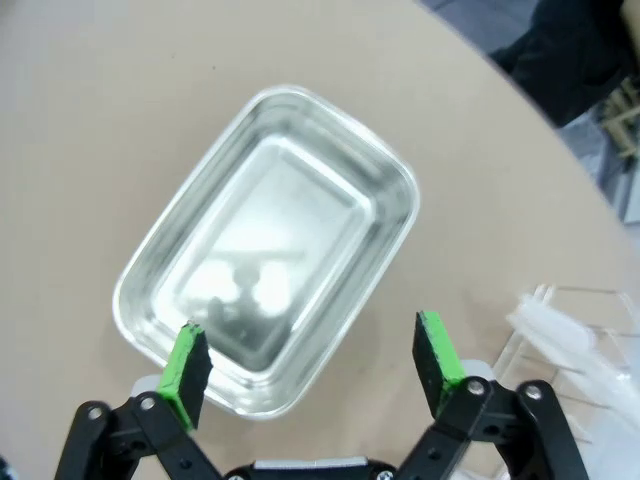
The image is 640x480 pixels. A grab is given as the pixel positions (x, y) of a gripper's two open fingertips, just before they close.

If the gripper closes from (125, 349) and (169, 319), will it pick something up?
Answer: Yes

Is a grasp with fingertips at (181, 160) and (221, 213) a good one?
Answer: Yes

